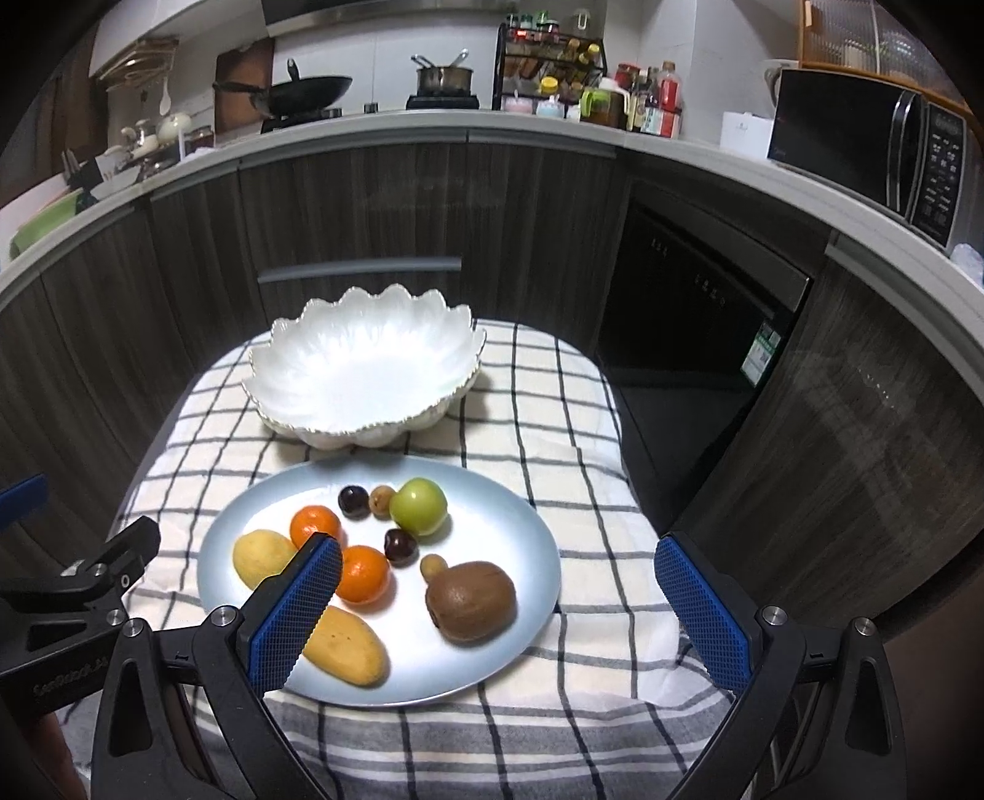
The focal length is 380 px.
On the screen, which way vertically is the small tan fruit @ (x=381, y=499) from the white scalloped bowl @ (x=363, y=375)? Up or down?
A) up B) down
B
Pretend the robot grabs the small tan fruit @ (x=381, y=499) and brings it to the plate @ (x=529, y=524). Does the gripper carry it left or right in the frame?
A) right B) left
A
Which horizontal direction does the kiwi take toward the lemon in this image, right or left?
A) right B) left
B
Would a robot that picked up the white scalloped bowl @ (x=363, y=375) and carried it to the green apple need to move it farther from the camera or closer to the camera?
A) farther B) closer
B
